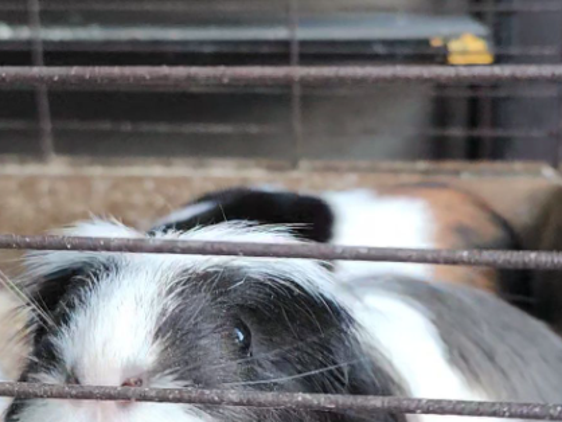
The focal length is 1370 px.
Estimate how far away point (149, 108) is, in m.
0.937
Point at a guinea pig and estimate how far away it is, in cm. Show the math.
Pixel: (367, 225)
Endpoints: (160, 219), (518, 241)
Size in the image = √((518 - 160)² + (241 - 219)²) = 359 px
Physical size ≈ 17.0 cm
Depth = focal length · physical size / size in the image = 1370 · 17.0 / 359 = 64.9 cm
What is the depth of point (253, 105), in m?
0.945
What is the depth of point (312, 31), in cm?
85.5
